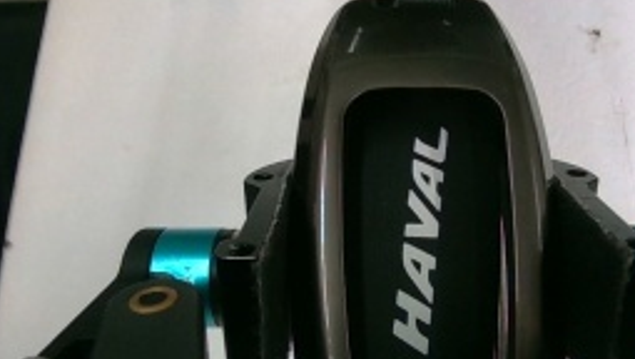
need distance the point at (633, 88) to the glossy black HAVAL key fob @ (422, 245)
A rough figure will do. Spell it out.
twenty-two centimetres
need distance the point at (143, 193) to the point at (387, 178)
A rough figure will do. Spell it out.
eighteen centimetres
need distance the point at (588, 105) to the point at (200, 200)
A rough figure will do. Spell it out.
eighteen centimetres
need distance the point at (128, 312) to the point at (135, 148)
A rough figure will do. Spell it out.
nineteen centimetres
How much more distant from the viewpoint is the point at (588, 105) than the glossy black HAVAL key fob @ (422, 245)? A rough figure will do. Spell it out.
sixteen centimetres
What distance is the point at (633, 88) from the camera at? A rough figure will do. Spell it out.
twenty-four centimetres
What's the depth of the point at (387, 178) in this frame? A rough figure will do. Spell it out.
eight centimetres
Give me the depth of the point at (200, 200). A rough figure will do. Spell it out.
twenty-three centimetres
